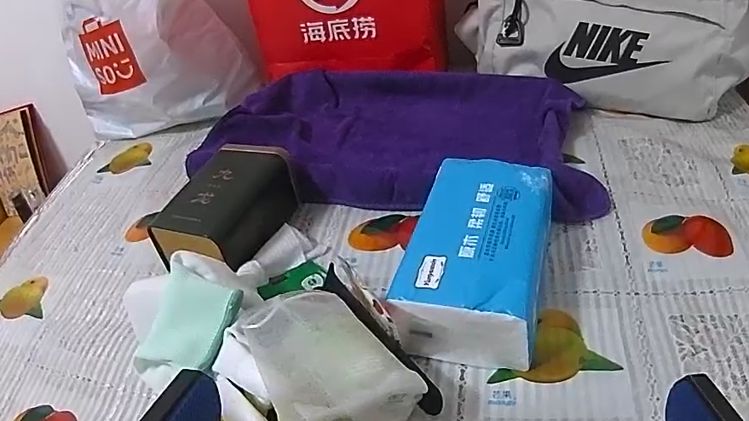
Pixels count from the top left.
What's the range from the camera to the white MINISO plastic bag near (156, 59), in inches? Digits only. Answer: 20.8
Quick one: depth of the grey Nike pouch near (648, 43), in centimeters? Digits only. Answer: 52.9
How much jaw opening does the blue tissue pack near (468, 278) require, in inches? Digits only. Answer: 3.5
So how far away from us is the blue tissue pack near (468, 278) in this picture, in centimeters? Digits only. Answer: 31.8
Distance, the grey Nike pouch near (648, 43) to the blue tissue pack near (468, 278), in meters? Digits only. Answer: 0.380
